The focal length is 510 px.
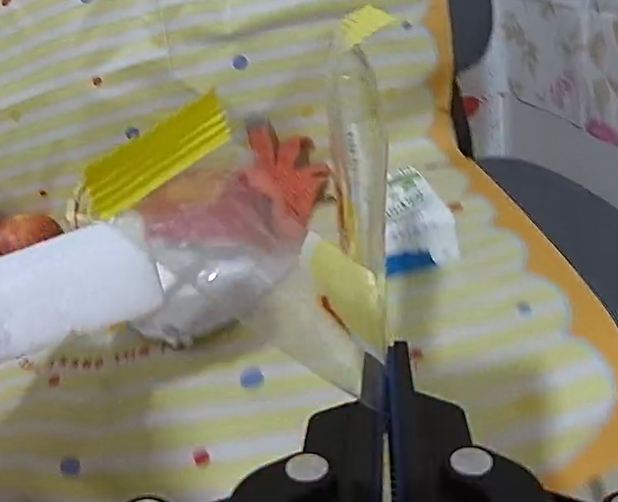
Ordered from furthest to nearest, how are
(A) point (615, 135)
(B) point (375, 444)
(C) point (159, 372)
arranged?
(A) point (615, 135) → (C) point (159, 372) → (B) point (375, 444)

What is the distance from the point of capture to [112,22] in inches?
18.28

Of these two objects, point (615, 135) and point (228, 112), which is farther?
point (615, 135)

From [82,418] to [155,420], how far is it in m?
0.060

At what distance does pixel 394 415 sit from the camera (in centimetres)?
9.7

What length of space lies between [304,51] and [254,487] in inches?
19.36

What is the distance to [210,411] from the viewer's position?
0.290 meters

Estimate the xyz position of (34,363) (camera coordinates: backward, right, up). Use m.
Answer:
(-0.354, -0.219, -0.088)

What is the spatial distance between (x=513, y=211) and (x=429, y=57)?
207mm

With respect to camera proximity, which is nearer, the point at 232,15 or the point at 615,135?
the point at 232,15

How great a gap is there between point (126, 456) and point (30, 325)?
13.5 centimetres

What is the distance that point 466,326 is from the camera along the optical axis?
30.9 centimetres

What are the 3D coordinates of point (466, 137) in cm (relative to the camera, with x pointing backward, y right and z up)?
(-56.2, 18.1, 13.3)

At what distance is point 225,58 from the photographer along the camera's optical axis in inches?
19.54

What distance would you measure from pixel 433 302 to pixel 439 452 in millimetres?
260

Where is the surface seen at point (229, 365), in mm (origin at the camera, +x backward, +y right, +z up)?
(-320, -52, -73)

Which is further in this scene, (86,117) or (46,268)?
(86,117)

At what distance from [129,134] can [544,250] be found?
0.421 meters

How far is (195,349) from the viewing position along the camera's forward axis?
0.336m

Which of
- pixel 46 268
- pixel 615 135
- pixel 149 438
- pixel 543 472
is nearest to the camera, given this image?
pixel 46 268

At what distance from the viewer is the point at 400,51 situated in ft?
1.654

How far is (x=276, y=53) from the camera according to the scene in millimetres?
501

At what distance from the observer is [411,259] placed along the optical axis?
367mm
